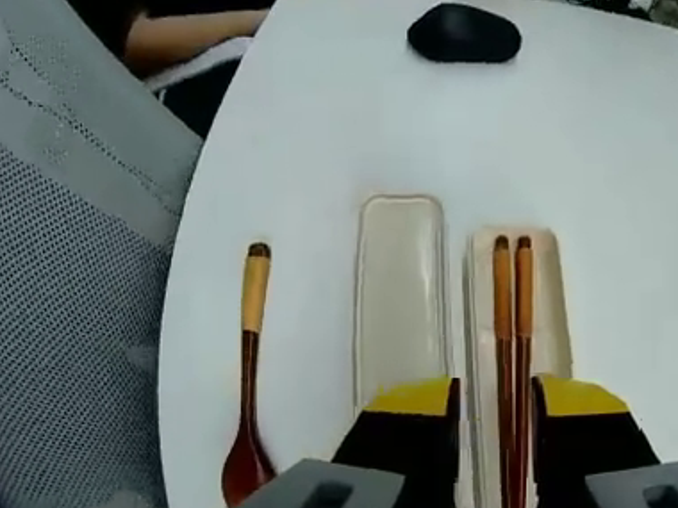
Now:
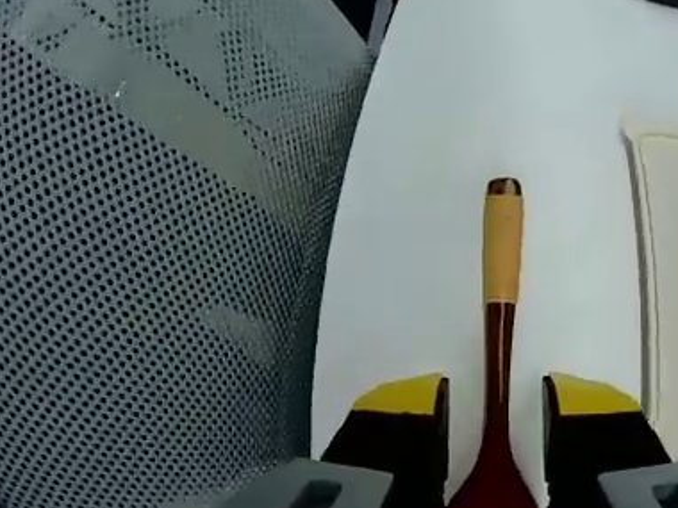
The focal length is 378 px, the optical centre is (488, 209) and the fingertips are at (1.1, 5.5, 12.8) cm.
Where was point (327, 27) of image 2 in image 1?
[154, 124]
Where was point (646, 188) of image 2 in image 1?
[364, 244]
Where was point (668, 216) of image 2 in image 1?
[380, 268]
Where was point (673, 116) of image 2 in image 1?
[424, 174]
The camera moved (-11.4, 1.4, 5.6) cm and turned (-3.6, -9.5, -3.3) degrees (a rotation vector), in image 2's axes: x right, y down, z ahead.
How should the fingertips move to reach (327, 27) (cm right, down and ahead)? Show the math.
Same point in image 1: (154, 124)
Lens distortion: too large to triangulate
Depth ≈ 16.7 cm
Right of the camera ≈ -8.4 cm
Down from the camera ≈ -9.5 cm
Offset = (right, down, depth) − fingertips = (-8.4, -9.5, 16.7) − (1.1, 5.5, 12.8) = (-9.5, -15.0, 3.9) cm
Between the fingers? no
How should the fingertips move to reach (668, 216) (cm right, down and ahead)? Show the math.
Same point in image 1: (380, 268)
Lens distortion: too large to triangulate
Depth ≈ 16.5 cm
Right of the camera ≈ 8.5 cm
Down from the camera ≈ 0.3 cm
Offset = (right, down, depth) − fingertips = (8.5, 0.3, 16.5) − (1.1, 5.5, 12.8) = (7.4, -5.2, 3.7) cm
Between the fingers? no
